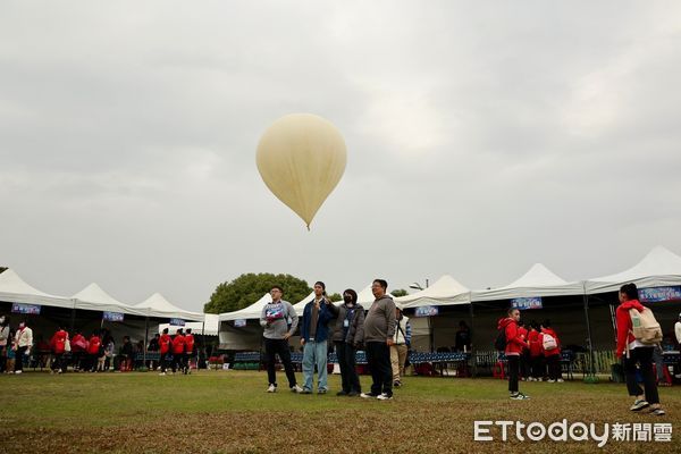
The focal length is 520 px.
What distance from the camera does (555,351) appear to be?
13.6 metres

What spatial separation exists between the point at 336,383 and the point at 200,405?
5.73 m

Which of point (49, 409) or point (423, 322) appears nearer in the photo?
point (49, 409)

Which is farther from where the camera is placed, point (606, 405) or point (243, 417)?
point (606, 405)

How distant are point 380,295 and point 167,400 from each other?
3.28 metres

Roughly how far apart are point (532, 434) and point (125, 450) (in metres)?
3.03

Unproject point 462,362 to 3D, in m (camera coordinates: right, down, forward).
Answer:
(3.80, 4.23, 16.14)

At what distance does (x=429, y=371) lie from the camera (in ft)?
52.7

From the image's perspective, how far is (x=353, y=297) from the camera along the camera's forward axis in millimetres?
8297

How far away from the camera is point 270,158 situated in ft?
36.6

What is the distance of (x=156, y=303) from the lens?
2350 cm

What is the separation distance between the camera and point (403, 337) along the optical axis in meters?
11.9

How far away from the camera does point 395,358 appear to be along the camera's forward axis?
34.9 feet

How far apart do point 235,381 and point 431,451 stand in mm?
8447

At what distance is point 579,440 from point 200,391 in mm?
6298

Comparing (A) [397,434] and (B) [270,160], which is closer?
(A) [397,434]

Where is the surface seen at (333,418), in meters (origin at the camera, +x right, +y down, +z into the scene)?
(-0.07, 1.82, 4.92)

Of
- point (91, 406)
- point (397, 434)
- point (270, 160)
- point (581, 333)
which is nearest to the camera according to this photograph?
point (397, 434)

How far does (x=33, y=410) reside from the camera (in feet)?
18.6

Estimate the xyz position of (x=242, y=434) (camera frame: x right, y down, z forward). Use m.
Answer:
(-0.77, 1.62, 4.04)

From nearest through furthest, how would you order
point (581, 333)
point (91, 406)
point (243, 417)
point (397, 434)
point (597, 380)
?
point (397, 434) < point (243, 417) < point (91, 406) < point (597, 380) < point (581, 333)

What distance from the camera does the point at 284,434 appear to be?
13.2 feet

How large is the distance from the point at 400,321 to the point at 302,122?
16.6 feet
